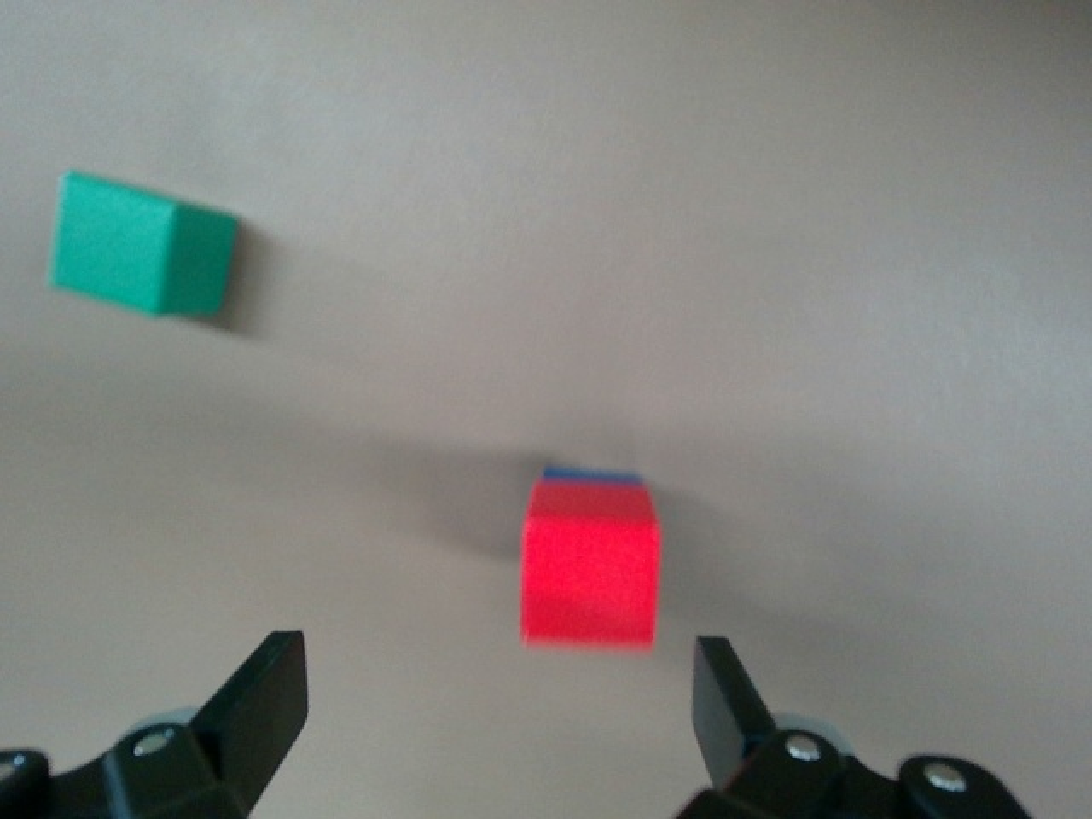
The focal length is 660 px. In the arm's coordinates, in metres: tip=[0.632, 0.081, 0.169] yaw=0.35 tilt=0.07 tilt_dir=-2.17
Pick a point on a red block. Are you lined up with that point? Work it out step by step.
Red block: at (589, 529)
Where the gripper would land: (530, 544)
Error right in the image: about 0.021 m
Error up in the image: about 0.005 m
Image right, in the arm's axes = (cos(yaw), sin(yaw)) = (cos(0.35), sin(0.35)) = (0.939, 0.343)
Image up, in the arm's axes = (-sin(yaw), cos(yaw)) = (-0.343, 0.939)
Move = error right * image right + error up * image up = 0.021 * (0.939, 0.343) + 0.005 * (-0.343, 0.939) = (0.018, 0.012) m
New position = tip + move = (0.632, 0.081) + (0.018, 0.012) = (0.650, 0.093) m
Distance to move = sqrt(0.018^2 + 0.012^2) = 0.022 m
Lined up (within 0.02 m)? 0.022 >= 0.02, so no
